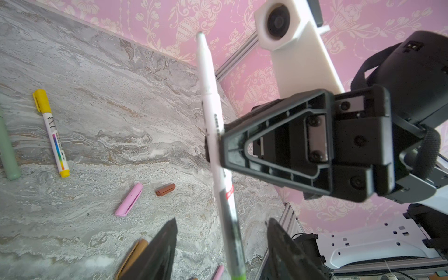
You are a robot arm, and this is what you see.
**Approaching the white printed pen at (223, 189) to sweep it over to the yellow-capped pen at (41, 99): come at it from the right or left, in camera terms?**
Right

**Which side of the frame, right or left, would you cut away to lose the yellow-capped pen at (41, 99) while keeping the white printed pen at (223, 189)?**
Left

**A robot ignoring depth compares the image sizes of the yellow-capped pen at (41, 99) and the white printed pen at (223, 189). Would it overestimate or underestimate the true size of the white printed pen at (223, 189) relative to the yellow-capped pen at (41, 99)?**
Overestimate

